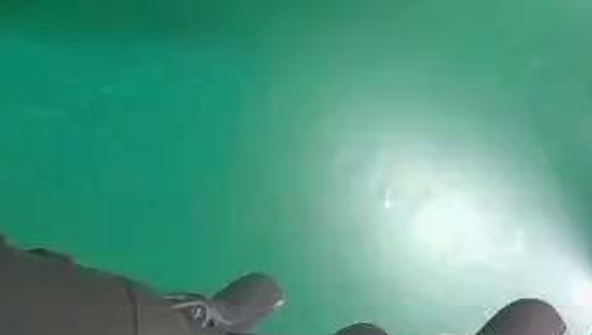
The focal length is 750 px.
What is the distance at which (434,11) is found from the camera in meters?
0.316

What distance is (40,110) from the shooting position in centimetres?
20.6

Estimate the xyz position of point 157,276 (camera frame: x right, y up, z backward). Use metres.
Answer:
(-0.048, -0.038, -0.271)

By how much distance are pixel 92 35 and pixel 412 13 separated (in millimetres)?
145

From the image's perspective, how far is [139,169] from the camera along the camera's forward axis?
0.242m

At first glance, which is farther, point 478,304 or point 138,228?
point 478,304

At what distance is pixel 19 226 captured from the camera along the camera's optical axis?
220 millimetres

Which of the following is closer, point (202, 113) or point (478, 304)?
point (202, 113)

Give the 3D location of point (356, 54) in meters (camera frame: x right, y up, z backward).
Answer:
(0.024, 0.044, -0.292)

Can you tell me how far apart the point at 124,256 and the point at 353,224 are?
0.419 feet

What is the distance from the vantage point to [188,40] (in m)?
0.230

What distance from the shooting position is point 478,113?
390mm

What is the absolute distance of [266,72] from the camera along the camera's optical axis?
0.260 meters

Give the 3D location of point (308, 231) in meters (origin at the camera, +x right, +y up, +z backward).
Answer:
(0.006, -0.028, -0.327)

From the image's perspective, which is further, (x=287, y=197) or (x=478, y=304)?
(x=478, y=304)

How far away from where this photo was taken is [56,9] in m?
0.195

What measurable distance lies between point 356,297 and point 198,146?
0.547ft

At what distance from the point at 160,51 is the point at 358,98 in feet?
0.345

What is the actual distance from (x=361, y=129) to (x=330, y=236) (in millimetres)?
55

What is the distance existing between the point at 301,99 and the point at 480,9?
0.372ft

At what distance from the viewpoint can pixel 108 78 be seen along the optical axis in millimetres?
217
